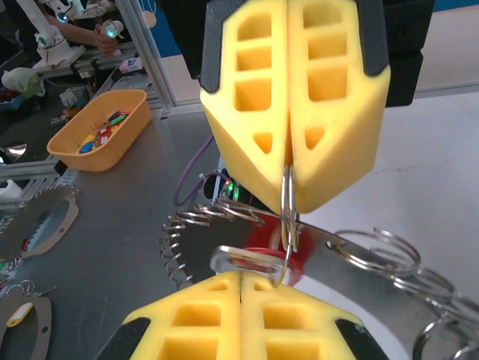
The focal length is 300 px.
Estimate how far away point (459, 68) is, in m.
0.662
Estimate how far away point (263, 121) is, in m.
0.074
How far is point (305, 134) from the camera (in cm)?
7.1
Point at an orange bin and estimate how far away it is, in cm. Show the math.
Position in the image: (65, 144)
Edge pixels: (68, 165), (144, 92)
Size in the image = sqrt((144 - 68)^2 + (165 - 92)^2) = 105 px
Real size: about 24.7 cm
Depth = focal length * real size / size in the image = 300 * 24.7 / 105 = 70.6 cm
